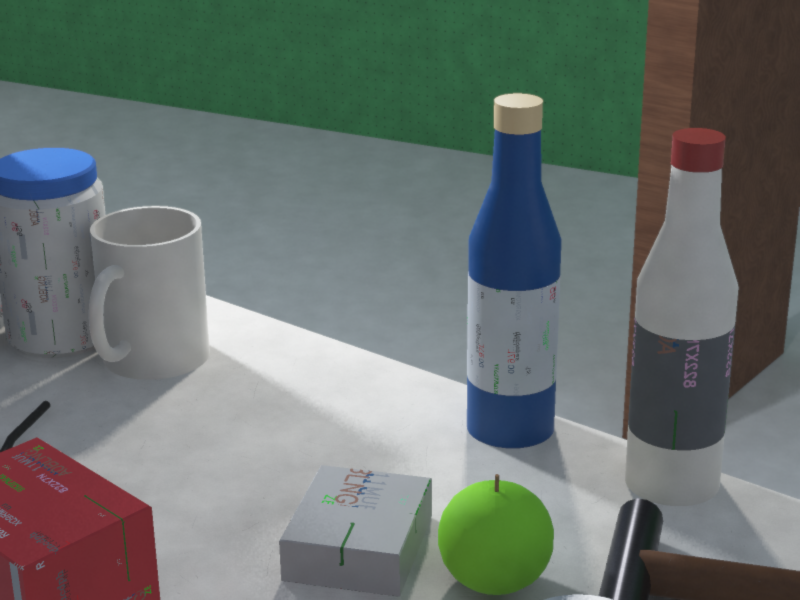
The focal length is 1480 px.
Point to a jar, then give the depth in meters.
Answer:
[48,249], 1.075 meters

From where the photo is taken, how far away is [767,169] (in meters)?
2.857

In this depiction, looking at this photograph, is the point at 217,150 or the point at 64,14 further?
the point at 64,14

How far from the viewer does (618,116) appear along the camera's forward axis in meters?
4.155

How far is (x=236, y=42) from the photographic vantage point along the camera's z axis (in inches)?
183.02

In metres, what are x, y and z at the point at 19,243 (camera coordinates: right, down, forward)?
(-0.276, -0.041, 1.075)

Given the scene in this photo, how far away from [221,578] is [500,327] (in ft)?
0.789

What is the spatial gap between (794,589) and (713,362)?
14.6 cm

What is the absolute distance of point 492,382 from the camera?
97.2 centimetres

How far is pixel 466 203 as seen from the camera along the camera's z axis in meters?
4.027

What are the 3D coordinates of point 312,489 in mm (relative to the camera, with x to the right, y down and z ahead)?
(-52, 114, 890)

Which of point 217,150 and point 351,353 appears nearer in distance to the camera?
point 351,353

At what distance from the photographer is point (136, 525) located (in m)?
0.626

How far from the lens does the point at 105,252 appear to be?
1.051m

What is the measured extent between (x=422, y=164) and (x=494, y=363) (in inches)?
133.16

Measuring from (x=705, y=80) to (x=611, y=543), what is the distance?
5.931 feet

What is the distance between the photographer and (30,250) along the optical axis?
1075 mm

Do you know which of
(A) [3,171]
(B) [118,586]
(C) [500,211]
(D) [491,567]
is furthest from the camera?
(A) [3,171]
